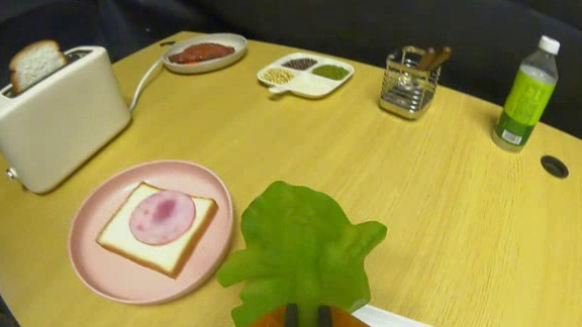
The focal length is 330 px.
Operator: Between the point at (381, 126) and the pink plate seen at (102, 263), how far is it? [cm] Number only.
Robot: 44.9
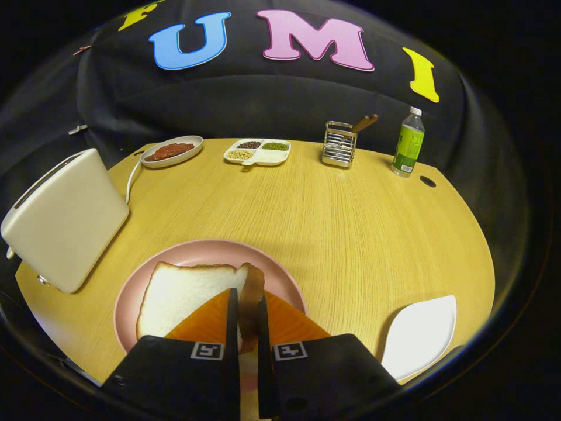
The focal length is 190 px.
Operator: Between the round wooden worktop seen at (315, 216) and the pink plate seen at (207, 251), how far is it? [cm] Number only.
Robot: 17.6
